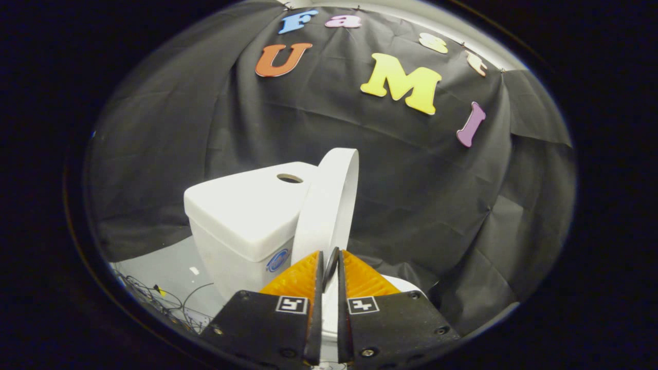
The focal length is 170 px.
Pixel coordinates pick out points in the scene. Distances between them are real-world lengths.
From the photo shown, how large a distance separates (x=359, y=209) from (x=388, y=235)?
0.30m

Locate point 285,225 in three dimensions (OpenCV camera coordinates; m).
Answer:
(-0.048, 0.044, 0.156)

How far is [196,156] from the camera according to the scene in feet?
2.61

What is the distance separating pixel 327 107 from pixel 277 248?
856mm

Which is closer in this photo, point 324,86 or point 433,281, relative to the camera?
point 324,86

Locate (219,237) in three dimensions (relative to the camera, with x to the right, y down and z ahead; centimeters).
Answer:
(-11.2, 5.7, 12.7)

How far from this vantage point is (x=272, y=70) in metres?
0.69

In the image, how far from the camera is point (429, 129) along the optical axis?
2.359 feet

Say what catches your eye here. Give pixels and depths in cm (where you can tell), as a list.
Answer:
- white toilet lid (329,205)
- white tank (241,211): 14.6 cm

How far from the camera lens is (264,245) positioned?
12.9cm

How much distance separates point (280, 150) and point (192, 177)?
68.0cm

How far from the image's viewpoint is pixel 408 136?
76.5 centimetres

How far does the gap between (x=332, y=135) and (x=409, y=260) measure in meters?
1.11

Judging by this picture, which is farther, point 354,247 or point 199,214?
point 354,247

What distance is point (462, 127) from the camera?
2.135 ft

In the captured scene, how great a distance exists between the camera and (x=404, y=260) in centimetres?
103.2

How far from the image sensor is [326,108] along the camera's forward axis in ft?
2.62

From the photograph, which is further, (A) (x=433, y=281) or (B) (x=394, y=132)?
(A) (x=433, y=281)
